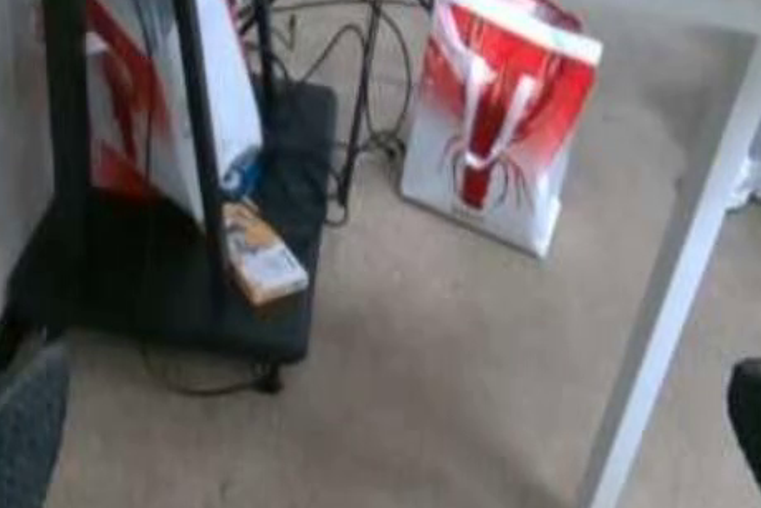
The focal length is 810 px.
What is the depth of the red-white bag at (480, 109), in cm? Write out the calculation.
Physical span ≈ 27.0 cm
Edges: (419, 92), (572, 134)
Span in pixels = sqrt((572 - 419)^2 + (134 - 92)^2) = 159 px
Distance = focal length * physical span / span in pixels = 810 * 27.0 / 159 = 137.5 cm
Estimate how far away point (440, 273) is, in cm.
138.0
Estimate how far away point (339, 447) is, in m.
1.08
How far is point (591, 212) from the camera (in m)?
1.60
